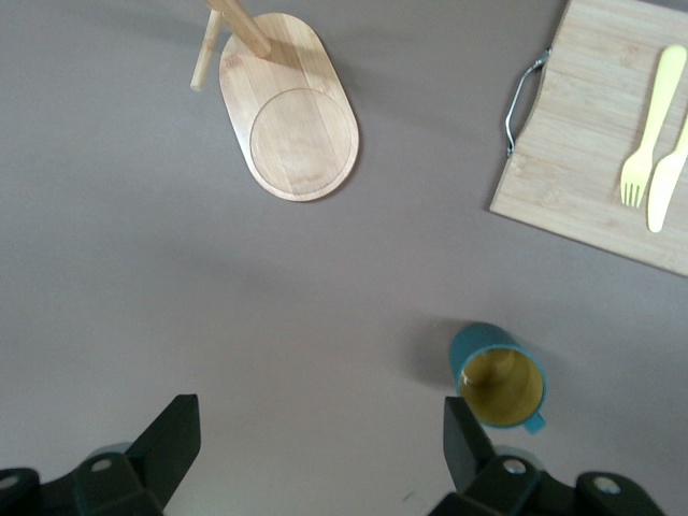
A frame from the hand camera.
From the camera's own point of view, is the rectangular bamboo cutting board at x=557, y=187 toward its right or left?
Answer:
right
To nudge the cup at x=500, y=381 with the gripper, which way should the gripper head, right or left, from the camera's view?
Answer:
right
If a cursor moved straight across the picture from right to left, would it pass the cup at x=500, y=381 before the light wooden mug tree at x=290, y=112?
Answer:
yes
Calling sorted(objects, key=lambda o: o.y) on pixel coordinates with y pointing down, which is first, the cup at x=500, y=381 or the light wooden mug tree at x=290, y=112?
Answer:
the light wooden mug tree
